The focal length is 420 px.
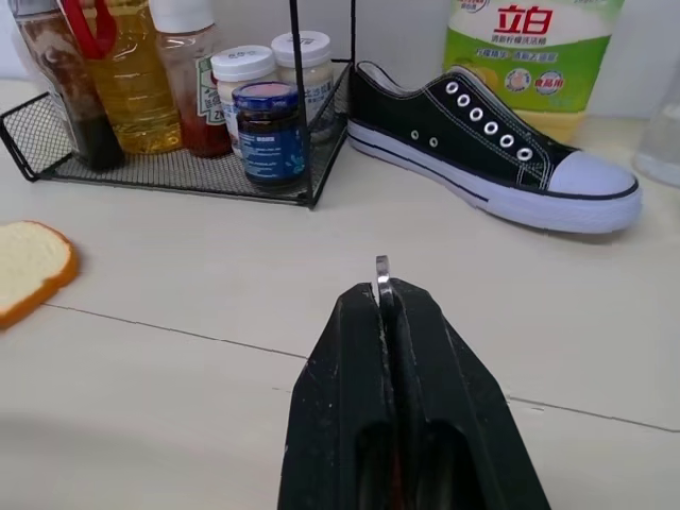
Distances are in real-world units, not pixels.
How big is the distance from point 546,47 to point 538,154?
119 millimetres

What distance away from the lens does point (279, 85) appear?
0.350m

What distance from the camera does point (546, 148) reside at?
31.5 cm

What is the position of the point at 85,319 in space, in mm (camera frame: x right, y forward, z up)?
(-164, 274, -43)

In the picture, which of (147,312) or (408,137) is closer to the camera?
(147,312)

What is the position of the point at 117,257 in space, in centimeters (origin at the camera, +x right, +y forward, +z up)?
(-16.7, 32.1, -0.2)

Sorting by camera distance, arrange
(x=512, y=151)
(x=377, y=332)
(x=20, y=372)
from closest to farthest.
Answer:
(x=377, y=332), (x=20, y=372), (x=512, y=151)

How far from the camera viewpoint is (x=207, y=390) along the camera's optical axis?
0.755 ft

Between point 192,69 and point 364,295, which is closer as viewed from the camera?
point 364,295

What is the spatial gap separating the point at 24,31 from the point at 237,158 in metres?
0.200

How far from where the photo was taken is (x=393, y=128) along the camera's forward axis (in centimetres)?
39.1

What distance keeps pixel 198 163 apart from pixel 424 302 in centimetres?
39.0

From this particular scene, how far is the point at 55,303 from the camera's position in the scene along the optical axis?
11.28 inches

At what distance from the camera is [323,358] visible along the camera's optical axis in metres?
0.074

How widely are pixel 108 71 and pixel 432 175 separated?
31.2cm

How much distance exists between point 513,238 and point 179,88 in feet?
1.059

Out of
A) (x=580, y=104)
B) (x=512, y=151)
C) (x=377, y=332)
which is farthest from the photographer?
(x=580, y=104)

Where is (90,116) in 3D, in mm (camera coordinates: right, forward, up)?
(-224, 381, 127)

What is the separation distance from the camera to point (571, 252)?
0.306 metres

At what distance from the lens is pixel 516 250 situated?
310mm

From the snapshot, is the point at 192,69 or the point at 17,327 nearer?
the point at 17,327

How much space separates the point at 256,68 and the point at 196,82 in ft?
0.207

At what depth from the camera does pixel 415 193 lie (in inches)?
14.60
